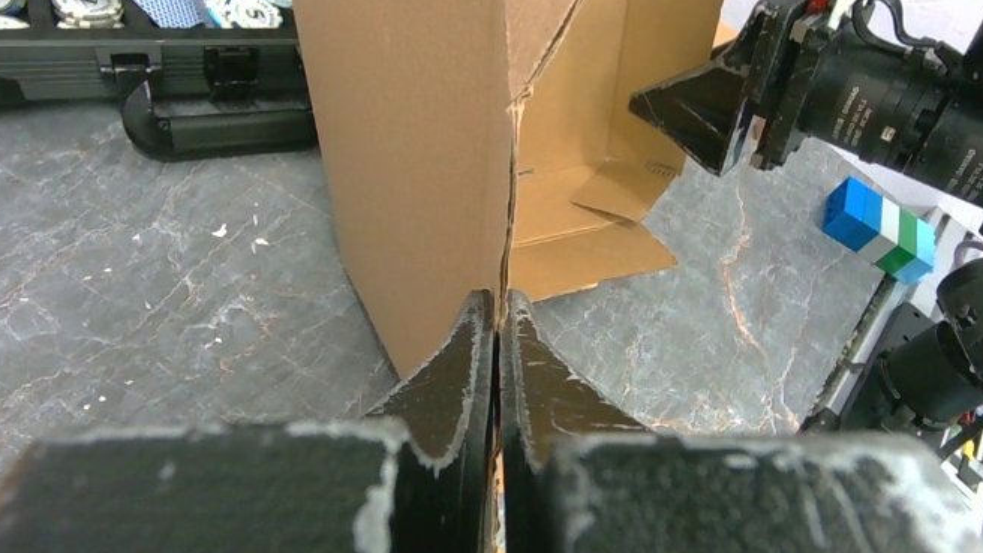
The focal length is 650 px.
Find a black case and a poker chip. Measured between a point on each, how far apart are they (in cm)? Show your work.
Black case: pixel (207, 86), depth ≈ 43.5 cm
Poker chip: pixel (242, 11), depth ≈ 44.9 cm
Difference in the image plane ≈ 5.8 cm
Depth difference = 44.9 - 43.5 = 1.4 cm
Distance = √(difference in the image plane² + depth difference²) = √(5.8² + 1.4²) = 6.0 cm
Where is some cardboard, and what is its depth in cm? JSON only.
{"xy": [454, 26], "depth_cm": 14.8}
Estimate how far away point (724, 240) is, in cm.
56.1
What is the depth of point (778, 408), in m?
0.465
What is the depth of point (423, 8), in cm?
15.8
